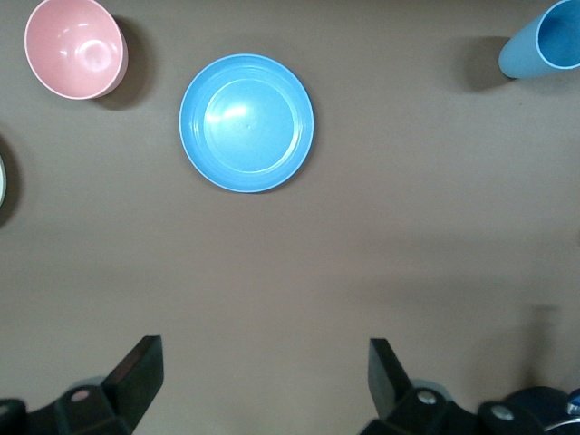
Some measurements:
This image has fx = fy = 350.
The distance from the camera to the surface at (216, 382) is 61.1 cm.
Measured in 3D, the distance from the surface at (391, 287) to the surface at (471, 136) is 26.7 cm.
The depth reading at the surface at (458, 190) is 54.5 cm.
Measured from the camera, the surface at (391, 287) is 57.4 cm away.
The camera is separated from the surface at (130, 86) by 53.2 cm.
